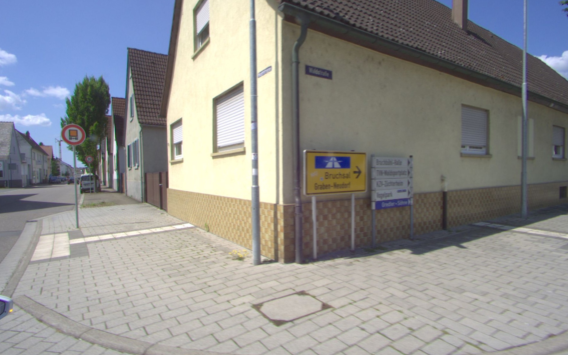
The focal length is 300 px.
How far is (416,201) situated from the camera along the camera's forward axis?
666cm

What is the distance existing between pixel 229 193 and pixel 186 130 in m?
3.61

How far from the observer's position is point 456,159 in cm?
774

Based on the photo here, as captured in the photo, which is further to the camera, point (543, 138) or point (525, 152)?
point (543, 138)

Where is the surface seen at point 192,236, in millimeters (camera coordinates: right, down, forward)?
(-2174, 1345, 7114)

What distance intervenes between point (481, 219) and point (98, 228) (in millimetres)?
10833

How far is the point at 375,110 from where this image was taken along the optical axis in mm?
5976

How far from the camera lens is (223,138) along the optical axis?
709cm

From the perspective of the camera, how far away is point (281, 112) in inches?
189

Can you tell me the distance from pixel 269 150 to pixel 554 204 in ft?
41.5

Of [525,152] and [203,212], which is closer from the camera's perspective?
[203,212]

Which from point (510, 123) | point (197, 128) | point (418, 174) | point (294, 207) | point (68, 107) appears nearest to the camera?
point (294, 207)

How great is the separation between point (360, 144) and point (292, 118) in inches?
59.5

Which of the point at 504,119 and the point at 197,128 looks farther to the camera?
the point at 504,119

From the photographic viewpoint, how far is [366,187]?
545 centimetres

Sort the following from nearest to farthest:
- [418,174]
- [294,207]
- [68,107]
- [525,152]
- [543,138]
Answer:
[294,207] < [418,174] < [525,152] < [543,138] < [68,107]

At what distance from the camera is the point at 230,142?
6.76 m

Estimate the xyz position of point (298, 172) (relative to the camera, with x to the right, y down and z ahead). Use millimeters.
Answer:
(226, -80, 4830)

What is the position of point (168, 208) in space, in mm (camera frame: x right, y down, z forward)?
(-4406, 1130, 11387)

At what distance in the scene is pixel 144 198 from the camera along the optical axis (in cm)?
1623

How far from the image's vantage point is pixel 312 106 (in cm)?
508

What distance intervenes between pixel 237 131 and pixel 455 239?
5155 millimetres

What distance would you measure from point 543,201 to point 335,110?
10528 millimetres
